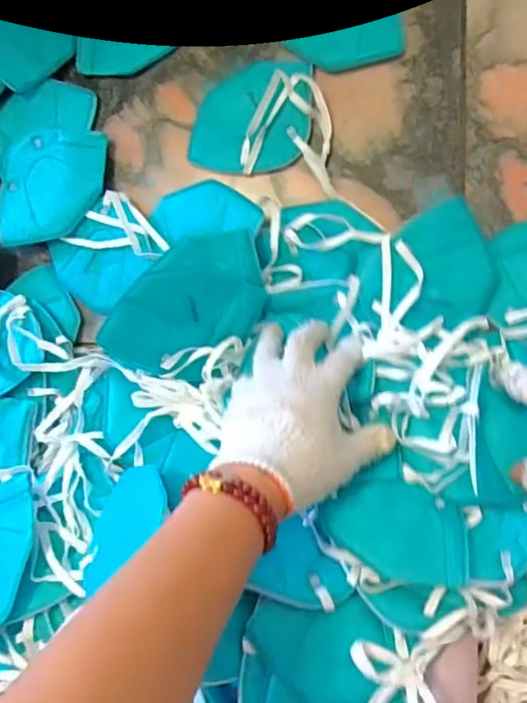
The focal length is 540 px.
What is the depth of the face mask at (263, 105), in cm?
51.0
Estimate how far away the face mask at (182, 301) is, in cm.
46.8
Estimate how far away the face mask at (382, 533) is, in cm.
40.7
